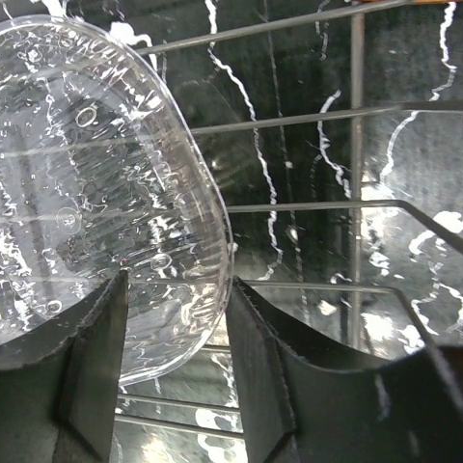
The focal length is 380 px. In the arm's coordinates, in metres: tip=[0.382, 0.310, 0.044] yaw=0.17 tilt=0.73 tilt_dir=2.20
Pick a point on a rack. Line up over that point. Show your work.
Rack: pixel (422, 106)
Going straight down, the gripper lands at: (195, 265)
Error right in the picture ≈ 0.084 m
Error up in the picture ≈ 0.067 m
Picture right, in the arm's axes = (cos(yaw), sin(yaw)) = (cos(0.17), sin(0.17)) = (0.986, 0.169)
Picture up, in the arm's axes = (-sin(yaw), cos(yaw)) = (-0.169, 0.986)
Move = error right × picture right + error up × picture up = 0.084 × (0.986, 0.169) + 0.067 × (-0.169, 0.986) = (0.072, 0.080) m
Target = tip + move = (0.382, 0.310) + (0.072, 0.080) = (0.454, 0.390) m
Length of the move = √(0.072² + 0.080²) = 0.108 m
Lined up already (within 0.02 m)? 0.108 ≥ 0.02, so no
